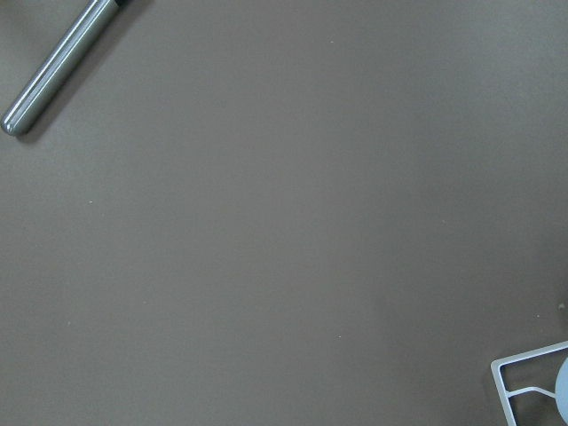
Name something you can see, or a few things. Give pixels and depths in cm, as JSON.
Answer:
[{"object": "metal tube", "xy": [53, 67], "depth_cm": 41.6}]

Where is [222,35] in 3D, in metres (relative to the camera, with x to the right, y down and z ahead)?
(-0.066, -0.190, 0.436)

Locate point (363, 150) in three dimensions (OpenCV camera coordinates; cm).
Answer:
(7.8, -6.5, 41.0)

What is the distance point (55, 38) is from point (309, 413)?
46.0 centimetres

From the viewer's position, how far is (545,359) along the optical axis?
0.371m

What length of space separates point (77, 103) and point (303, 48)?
24.2 cm

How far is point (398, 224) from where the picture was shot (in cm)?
39.6

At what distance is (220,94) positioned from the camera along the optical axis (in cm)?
42.4

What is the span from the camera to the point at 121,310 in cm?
39.0

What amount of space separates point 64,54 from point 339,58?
281 millimetres

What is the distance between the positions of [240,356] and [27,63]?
0.377 m

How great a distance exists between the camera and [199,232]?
401mm

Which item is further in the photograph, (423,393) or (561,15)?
(561,15)

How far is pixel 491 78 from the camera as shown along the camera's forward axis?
1.371 feet

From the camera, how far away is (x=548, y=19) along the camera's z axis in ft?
1.401

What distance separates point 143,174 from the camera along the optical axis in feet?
1.353

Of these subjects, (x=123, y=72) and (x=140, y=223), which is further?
(x=123, y=72)
